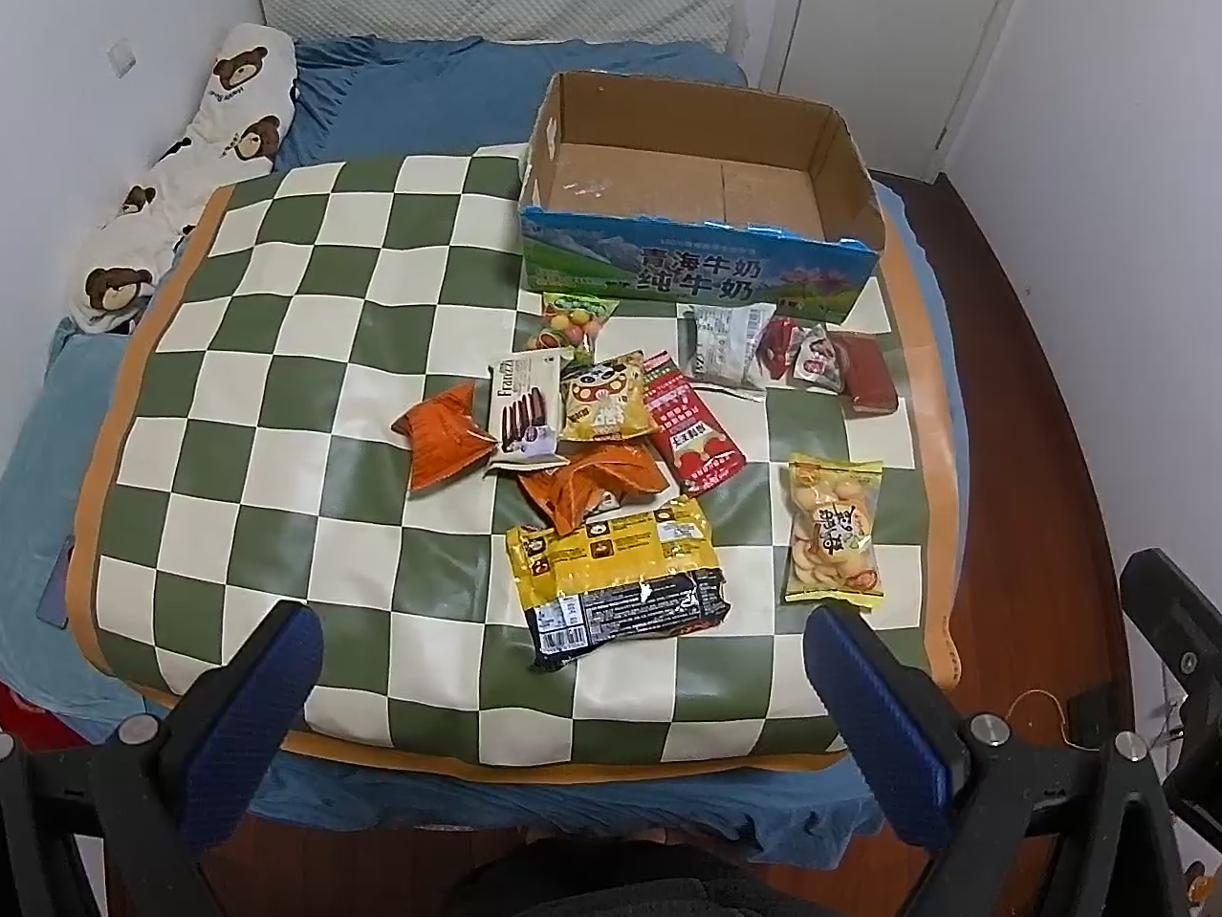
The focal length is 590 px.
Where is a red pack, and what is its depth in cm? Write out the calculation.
Position in the image: (691, 441)
Edges: (654, 440), (705, 406)
Apparent size = √((705 - 654)² + (440 - 406)²) = 61 px
Actual size ≈ 5.5 cm
Distance = focal length × actual size / apparent size = 590 × 5.5 / 61 = 53.2 cm
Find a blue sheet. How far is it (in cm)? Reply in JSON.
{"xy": [782, 817], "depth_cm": 59.7}
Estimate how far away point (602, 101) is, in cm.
59.9
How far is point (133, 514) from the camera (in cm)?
45.2
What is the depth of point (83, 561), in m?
0.434
